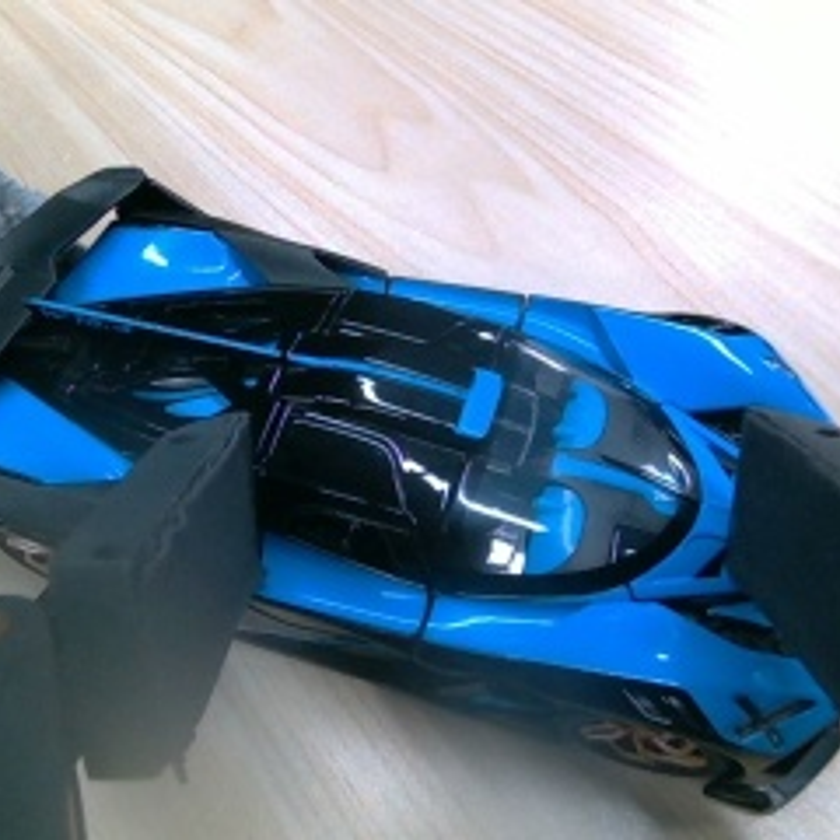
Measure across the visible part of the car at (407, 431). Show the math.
Actual size ~ 6.2 cm
Edge pixels: (330, 658), (457, 287)
Size in the image = sqrt((457 - 330)**2 + (658 - 287)**2) = 392 px
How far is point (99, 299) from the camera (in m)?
0.13
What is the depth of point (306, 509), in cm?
10.3
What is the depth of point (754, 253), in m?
0.17
